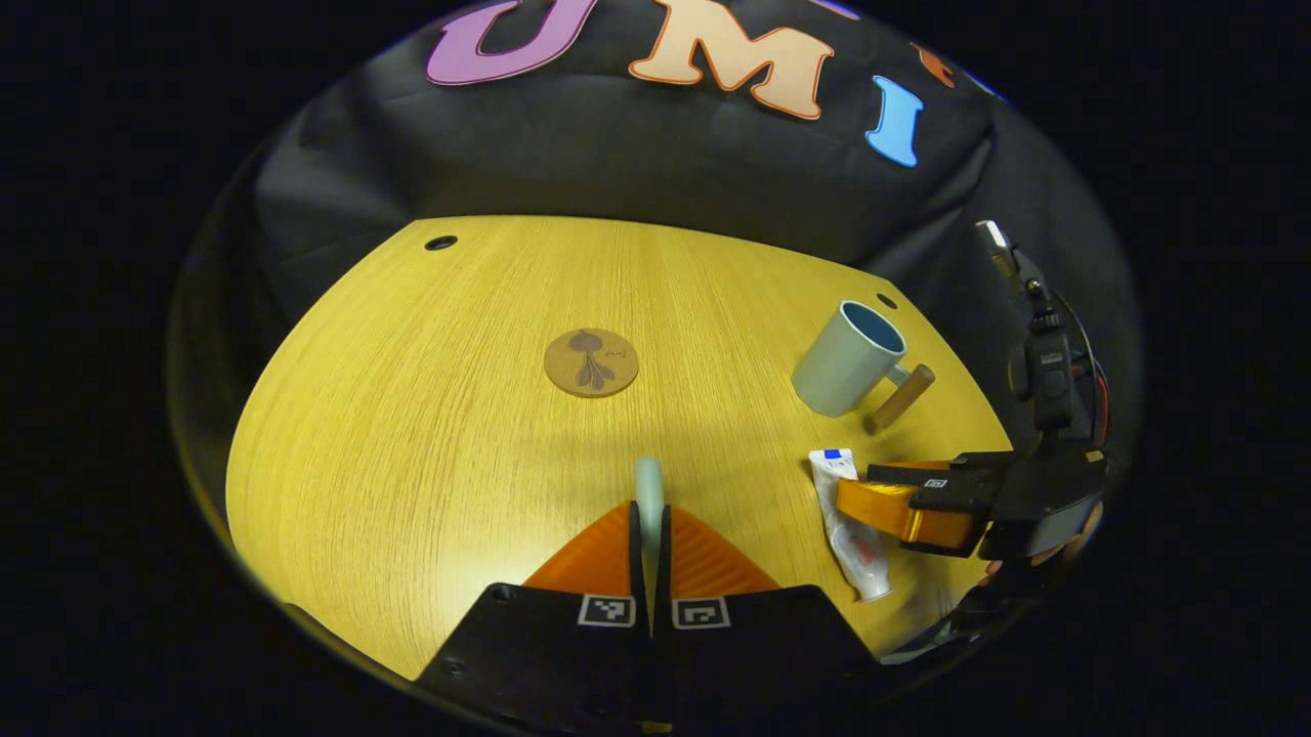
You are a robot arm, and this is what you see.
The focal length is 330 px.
How wide is the round cork coaster, so I know how far to open the claw (millimetres)?

79 millimetres

